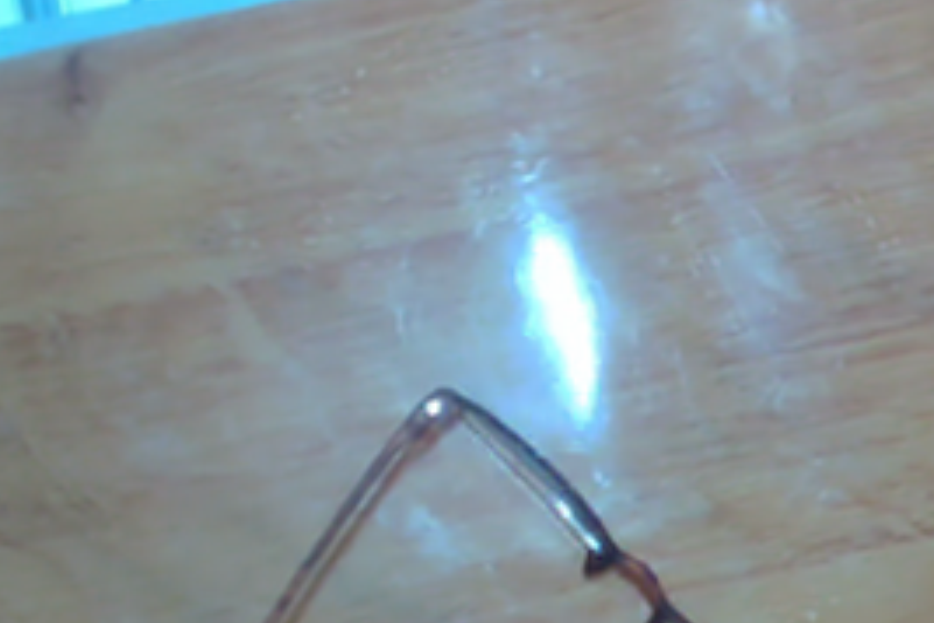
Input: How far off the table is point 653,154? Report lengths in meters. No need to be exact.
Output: 0.00
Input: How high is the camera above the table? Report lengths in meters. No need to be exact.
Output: 0.40
